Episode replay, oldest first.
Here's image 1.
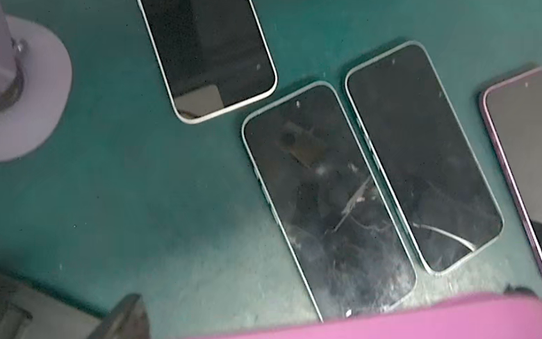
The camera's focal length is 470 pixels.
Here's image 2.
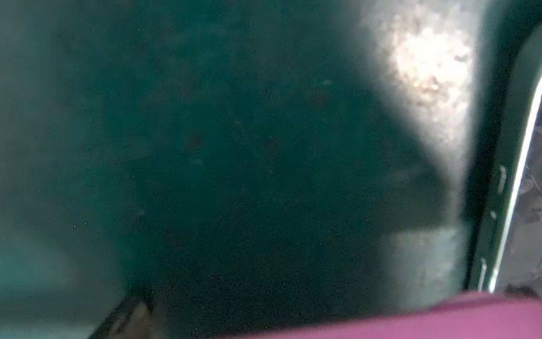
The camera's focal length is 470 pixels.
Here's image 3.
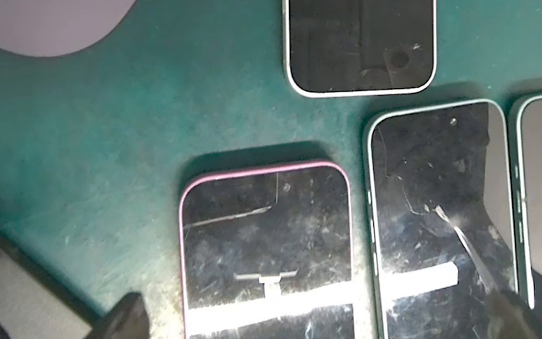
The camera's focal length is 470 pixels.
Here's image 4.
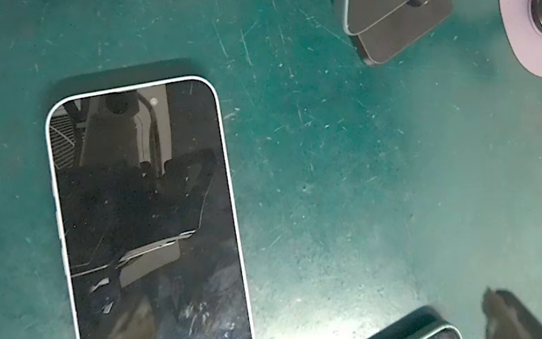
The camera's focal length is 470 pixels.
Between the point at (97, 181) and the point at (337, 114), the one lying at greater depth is the point at (337, 114).
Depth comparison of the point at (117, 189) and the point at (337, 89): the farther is the point at (337, 89).
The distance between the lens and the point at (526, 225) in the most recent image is 302 mm.
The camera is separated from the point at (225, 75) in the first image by 315 mm.
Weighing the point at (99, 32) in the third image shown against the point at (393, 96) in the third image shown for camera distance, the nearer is the point at (99, 32) in the third image shown.
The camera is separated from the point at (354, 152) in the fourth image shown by 259 mm.
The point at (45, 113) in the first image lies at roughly 302 mm from the camera.
